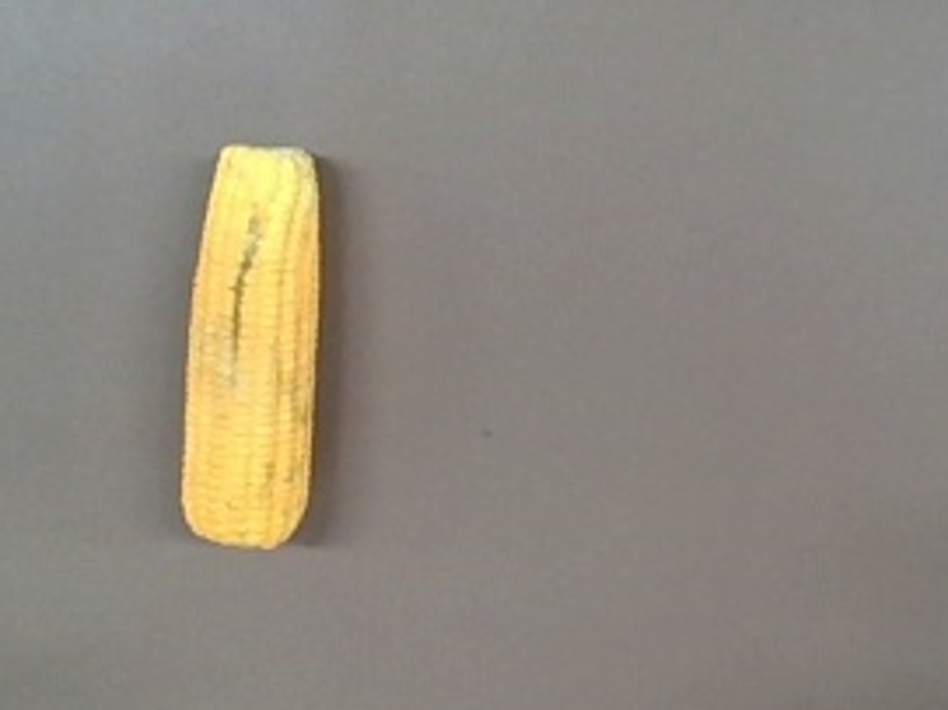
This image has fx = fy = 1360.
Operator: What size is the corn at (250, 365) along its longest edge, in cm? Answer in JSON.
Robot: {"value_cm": 15.2}
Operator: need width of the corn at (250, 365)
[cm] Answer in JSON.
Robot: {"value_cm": 4.7}
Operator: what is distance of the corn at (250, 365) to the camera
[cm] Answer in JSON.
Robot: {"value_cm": 50.8}
